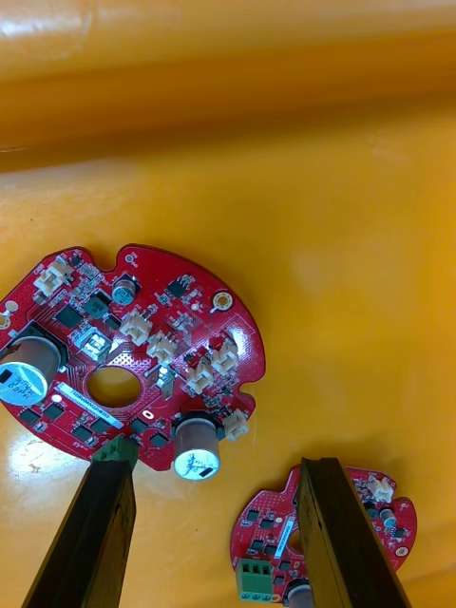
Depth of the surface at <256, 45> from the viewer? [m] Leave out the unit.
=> 0.109
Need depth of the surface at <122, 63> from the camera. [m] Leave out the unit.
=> 0.104
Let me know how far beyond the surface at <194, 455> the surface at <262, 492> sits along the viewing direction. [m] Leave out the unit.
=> 0.043
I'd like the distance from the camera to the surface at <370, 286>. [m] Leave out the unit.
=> 0.145
